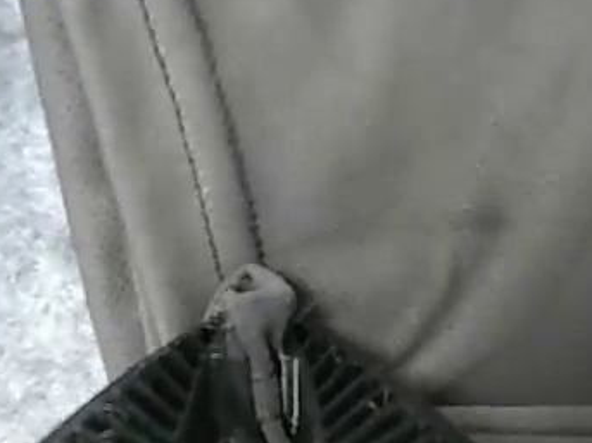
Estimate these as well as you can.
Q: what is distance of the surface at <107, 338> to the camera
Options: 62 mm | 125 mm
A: 125 mm
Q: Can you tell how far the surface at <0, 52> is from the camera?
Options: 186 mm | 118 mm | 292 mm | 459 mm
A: 118 mm
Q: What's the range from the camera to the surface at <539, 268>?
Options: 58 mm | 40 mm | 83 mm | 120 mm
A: 120 mm
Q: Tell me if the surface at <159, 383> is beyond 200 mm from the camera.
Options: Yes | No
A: No
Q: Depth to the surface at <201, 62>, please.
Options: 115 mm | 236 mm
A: 115 mm
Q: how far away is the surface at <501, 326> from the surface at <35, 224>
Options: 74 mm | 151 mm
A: 74 mm
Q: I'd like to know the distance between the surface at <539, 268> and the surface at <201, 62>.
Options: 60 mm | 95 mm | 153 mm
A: 60 mm
